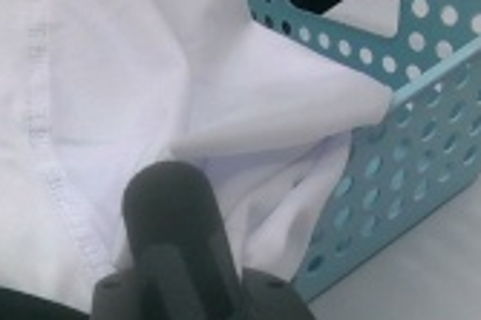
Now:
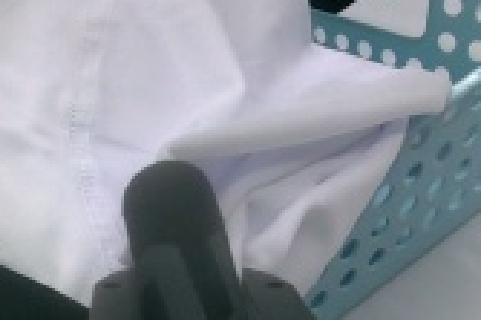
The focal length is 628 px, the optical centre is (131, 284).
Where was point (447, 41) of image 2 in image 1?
[417, 41]
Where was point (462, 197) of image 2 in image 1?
[427, 188]
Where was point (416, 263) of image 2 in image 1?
[385, 250]
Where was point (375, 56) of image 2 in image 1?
[354, 54]
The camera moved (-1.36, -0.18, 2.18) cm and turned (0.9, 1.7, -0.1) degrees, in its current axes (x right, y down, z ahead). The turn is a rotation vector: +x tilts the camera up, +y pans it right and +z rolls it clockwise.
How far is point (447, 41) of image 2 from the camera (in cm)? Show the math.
Same point in image 1: (417, 41)
Lens distortion: small
Corrected for the turn = (417, 41) rotated by (-0.9, -1.7, 0.1) degrees = (394, 56)
Shift in x = 394 − 447 = -53 px
Pixels from centre = 394 − 131 = 263 px
Depth = (focal length × move right − pixels from centre × move ahead) ÷ shift = (628 × (-1.36) − 263 × 2.18) ÷ (-53) = (-854.08 − 573.34) ÷ (-53) = -1427.42 ÷ (-53) = 26.9 cm
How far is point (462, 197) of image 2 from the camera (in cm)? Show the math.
Same point in image 1: (427, 188)
Lens distortion: small
Corrected for the turn = (427, 188) rotated by (-0.9, -1.7, 0.1) degrees = (404, 200)
Shift in x = 404 − 462 = -58 px
Pixels from centre = 404 − 131 = 273 px
Depth = (focal length × move right − pixels from centre × move ahead) ÷ shift = (628 × (-1.36) − 273 × 2.18) ÷ (-58) = (-854.08 − 595.14) ÷ (-58) = -1449.22 ÷ (-58) = 25.0 cm
